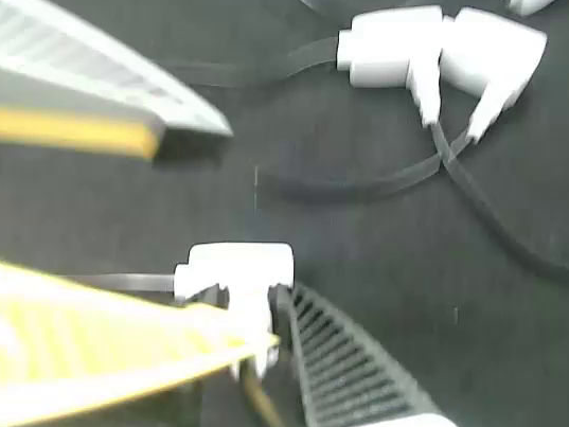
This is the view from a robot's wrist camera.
Tell me the distance from the camera to the spot at pixel (259, 127). In metres, please. Answer: 0.269
At what distance from the camera does the spot at pixel (291, 229) appear? In metres, please. Answer: 0.247
What's the camera depth reading for the spot at pixel (549, 218)? In metres, please. Answer: 0.253
distance from the spot at pixel (549, 218) to the spot at pixel (25, 229)? In metres, please. Answer: 0.269
what depth is the spot at pixel (25, 229) at
In metres, please. Answer: 0.244
